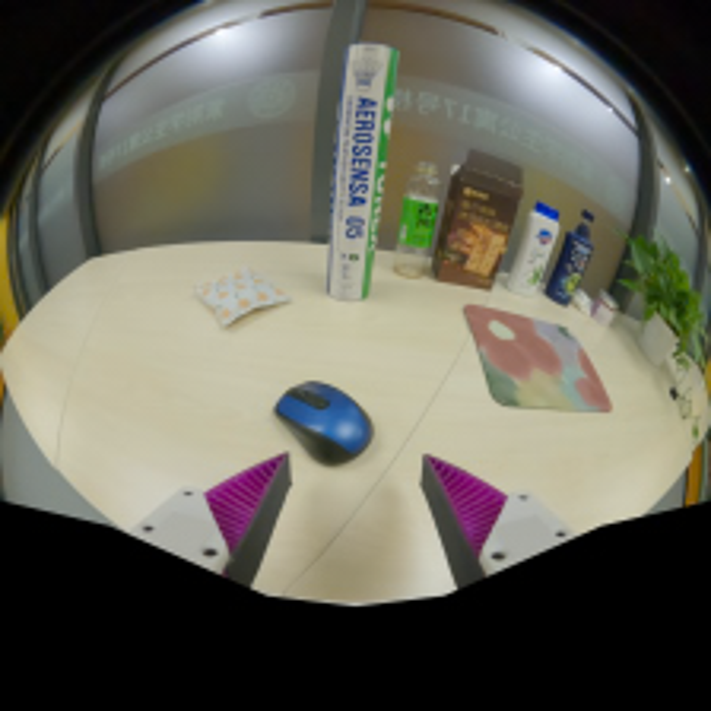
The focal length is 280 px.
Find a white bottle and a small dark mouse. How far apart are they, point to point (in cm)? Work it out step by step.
White bottle: pixel (538, 236), depth ≈ 40.6 cm
Small dark mouse: pixel (328, 420), depth ≈ 21.7 cm
Gap in the image plane ≈ 45.9 cm
Depth gap = 40.6 - 21.7 = 18.9 cm
Total distance = √(gap in the image plane² + depth gap²) = √(45.9² + 18.9²) = 49.6 cm
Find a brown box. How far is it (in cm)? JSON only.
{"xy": [484, 195], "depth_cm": 36.2}
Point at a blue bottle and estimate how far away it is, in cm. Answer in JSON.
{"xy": [576, 252], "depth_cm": 41.3}
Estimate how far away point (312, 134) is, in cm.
47.9
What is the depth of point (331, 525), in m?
0.186
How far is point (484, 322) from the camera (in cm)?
39.8
